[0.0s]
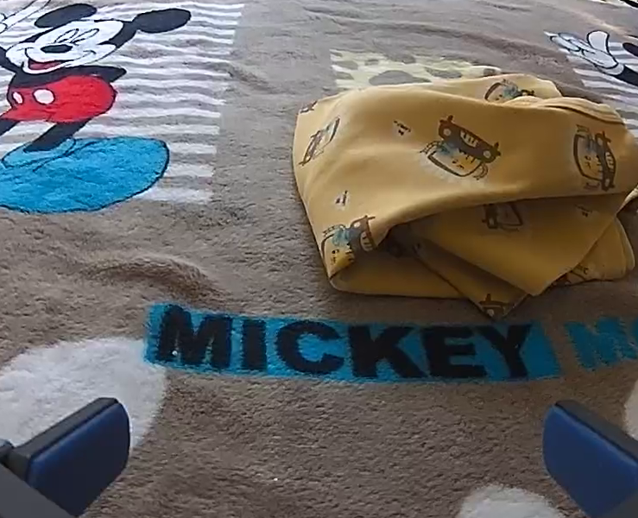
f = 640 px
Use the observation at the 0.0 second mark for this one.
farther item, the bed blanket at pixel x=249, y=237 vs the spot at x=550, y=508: The bed blanket at pixel x=249, y=237.
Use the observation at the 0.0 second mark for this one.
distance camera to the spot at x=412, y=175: 28.3 cm.
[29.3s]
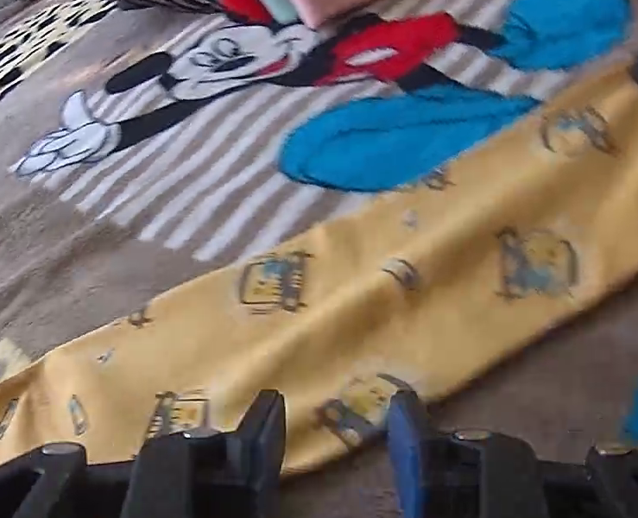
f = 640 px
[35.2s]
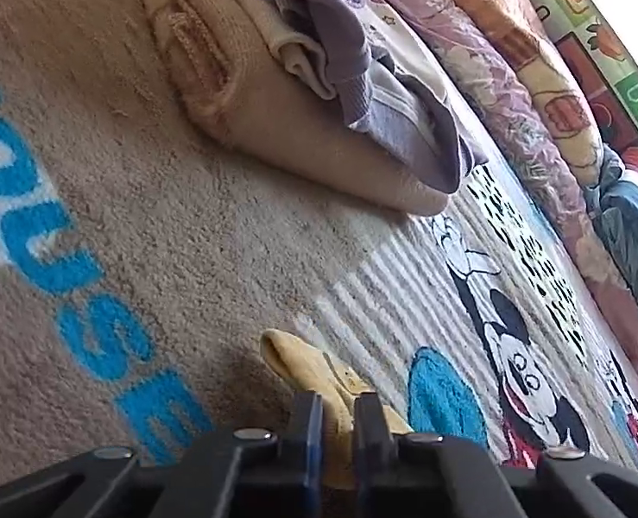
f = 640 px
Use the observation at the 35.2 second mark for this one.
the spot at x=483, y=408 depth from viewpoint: 37.2 cm.
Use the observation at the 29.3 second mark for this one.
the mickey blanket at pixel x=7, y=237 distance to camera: 34.3 cm.
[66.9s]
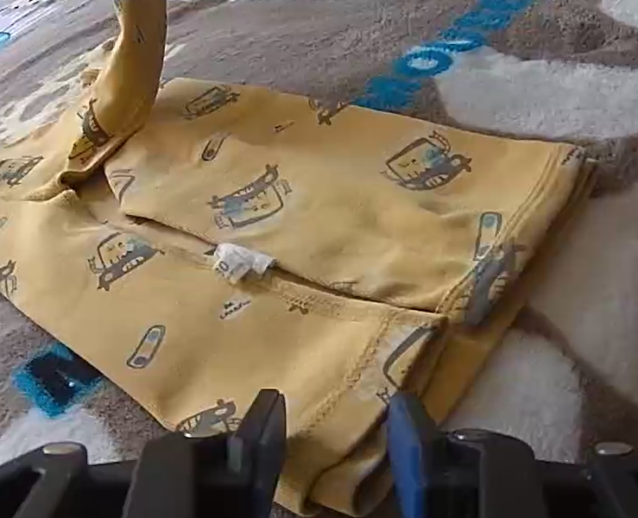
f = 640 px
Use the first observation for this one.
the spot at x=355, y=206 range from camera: 28.6 cm.
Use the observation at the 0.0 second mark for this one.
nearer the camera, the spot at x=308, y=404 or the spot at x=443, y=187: The spot at x=308, y=404.
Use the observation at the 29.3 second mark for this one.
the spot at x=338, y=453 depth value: 17.6 cm.
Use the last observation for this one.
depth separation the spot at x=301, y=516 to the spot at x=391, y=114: 11.7 cm.
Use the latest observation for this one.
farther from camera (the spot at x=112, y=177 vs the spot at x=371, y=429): The spot at x=112, y=177.
